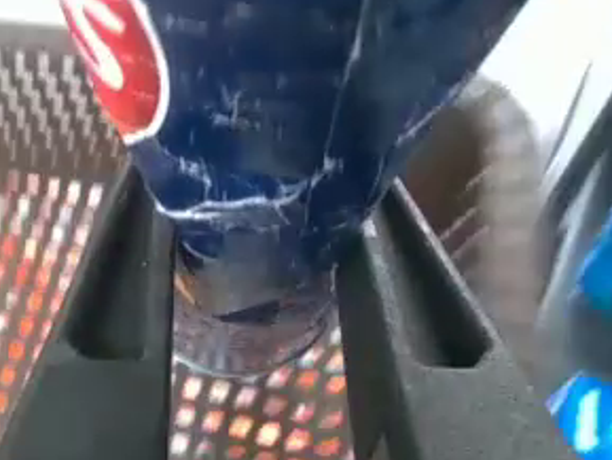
- What is the true 3D distance from pixel (604,408) to pixel (490,132) in millimeters?
- Roughly 291 millimetres
- Determine whether pixel (490,132) is located at a distance greater than 400 millimetres from the camera.
- No
- Work out how far pixel (585,308) is from pixel (490,227). Use millimeters.
- Roughly 395 millimetres
- how far between pixel (494,253) and pixel (214,458)
Use millimeters.
- Roughly 125 millimetres
